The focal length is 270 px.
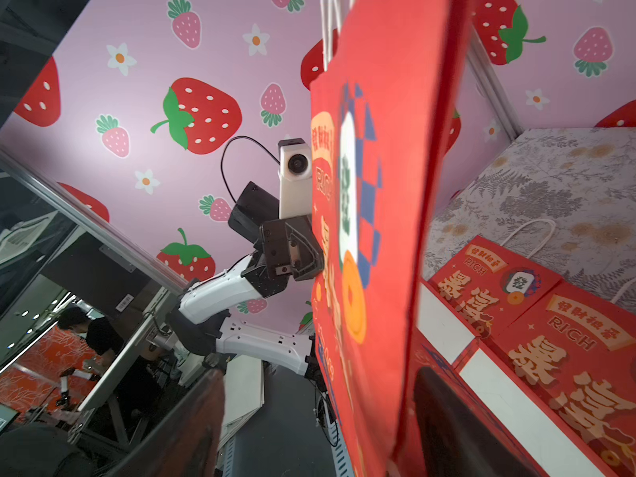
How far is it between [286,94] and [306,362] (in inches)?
23.77

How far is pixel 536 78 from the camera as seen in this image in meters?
0.642

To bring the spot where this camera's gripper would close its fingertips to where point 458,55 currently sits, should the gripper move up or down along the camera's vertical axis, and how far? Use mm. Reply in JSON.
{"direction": "up", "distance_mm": 76}

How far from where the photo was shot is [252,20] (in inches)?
24.71

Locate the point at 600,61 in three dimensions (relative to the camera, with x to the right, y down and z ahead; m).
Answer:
(0.550, -0.321, 0.515)

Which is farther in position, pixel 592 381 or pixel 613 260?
pixel 613 260

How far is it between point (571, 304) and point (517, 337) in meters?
0.091

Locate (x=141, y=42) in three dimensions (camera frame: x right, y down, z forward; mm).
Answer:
(-408, -422, 608)

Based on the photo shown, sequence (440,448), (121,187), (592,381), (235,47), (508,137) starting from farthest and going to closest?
1. (508,137)
2. (121,187)
3. (235,47)
4. (592,381)
5. (440,448)

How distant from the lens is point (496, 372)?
0.426m

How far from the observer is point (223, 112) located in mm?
682

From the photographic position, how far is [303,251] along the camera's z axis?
300 mm

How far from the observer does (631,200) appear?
461 mm

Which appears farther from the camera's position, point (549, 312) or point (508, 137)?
point (508, 137)

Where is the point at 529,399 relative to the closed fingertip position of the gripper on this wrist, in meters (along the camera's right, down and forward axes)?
(0.296, 0.161, 0.282)

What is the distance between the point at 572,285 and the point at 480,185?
381 millimetres

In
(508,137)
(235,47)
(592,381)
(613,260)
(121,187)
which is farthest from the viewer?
(508,137)

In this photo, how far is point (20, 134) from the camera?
62.8cm

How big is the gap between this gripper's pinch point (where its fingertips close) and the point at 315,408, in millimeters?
631

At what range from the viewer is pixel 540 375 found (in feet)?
1.311

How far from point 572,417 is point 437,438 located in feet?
1.456

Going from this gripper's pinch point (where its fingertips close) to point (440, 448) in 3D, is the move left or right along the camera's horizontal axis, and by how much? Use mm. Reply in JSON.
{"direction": "right", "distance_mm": 31}

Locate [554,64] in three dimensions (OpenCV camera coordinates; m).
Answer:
(0.524, -0.360, 0.584)

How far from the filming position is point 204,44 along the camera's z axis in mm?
629

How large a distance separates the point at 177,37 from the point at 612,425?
3.231 feet

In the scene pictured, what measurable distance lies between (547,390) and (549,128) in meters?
0.633

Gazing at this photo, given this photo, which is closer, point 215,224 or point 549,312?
point 549,312
